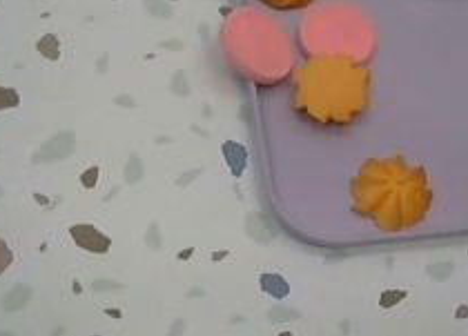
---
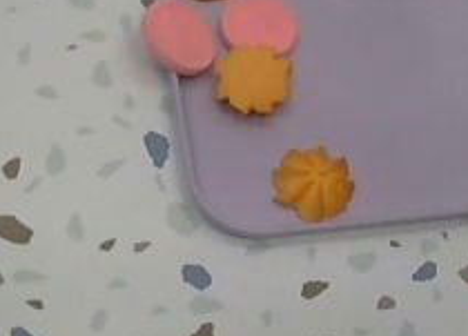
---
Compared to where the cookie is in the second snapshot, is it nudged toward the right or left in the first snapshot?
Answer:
Right
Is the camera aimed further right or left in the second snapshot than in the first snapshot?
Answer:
Right
